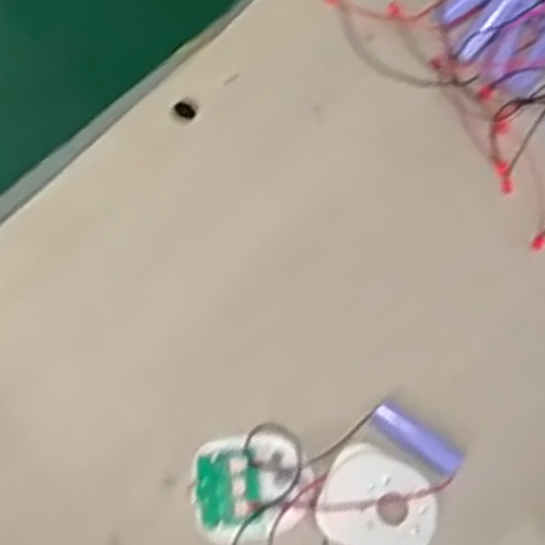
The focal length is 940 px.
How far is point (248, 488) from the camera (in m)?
0.44
